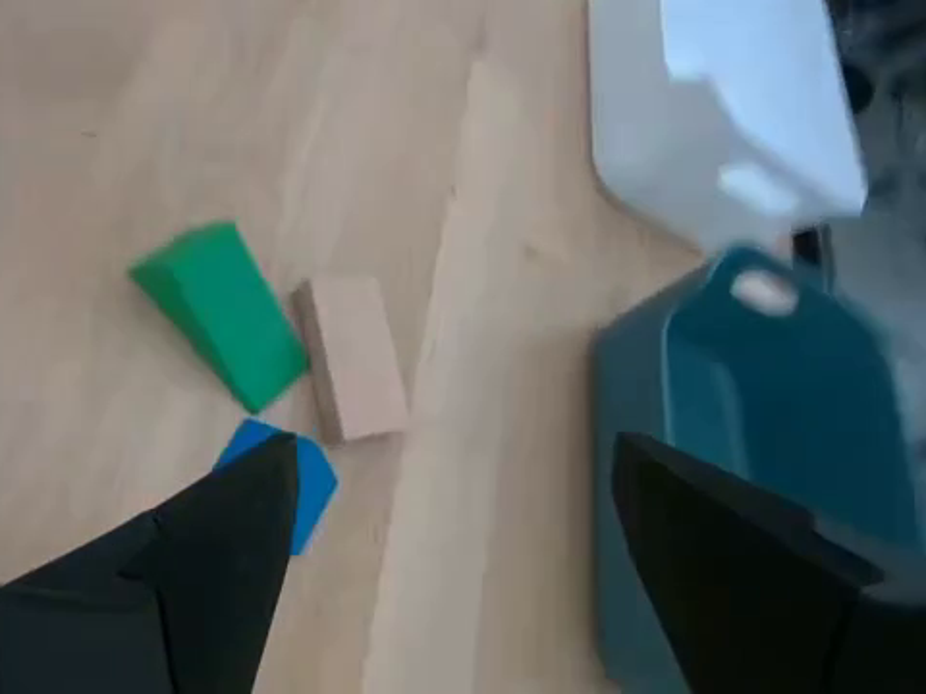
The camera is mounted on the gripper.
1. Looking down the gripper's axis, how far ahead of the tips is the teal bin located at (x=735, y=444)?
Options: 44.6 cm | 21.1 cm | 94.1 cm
21.1 cm
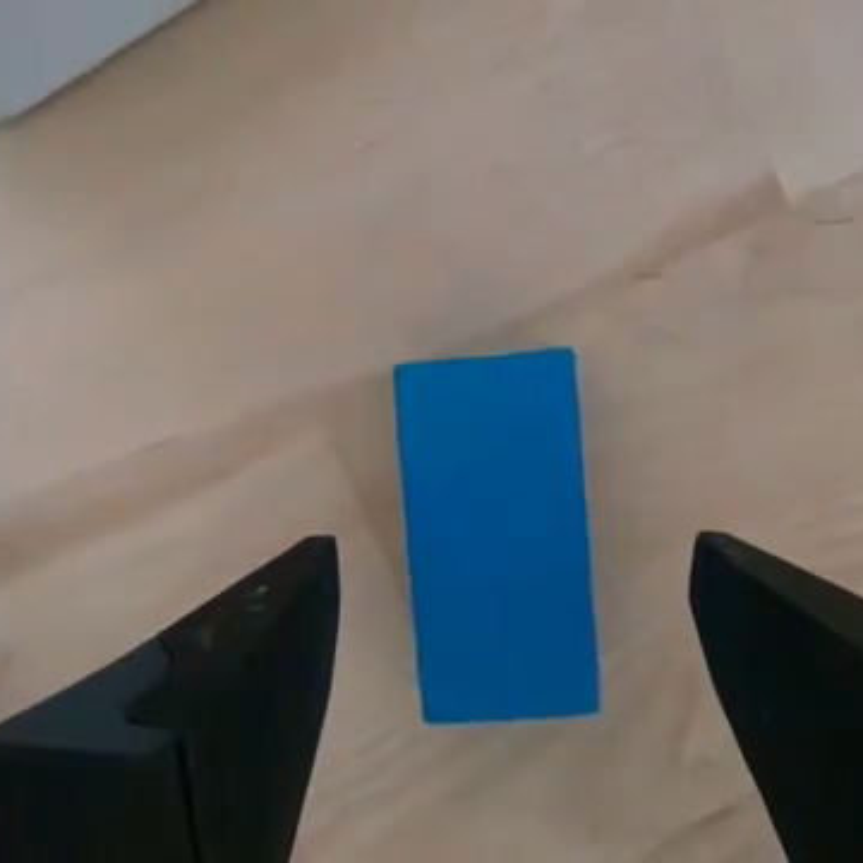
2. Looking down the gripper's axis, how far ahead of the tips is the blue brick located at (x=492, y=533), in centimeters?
1.2 cm
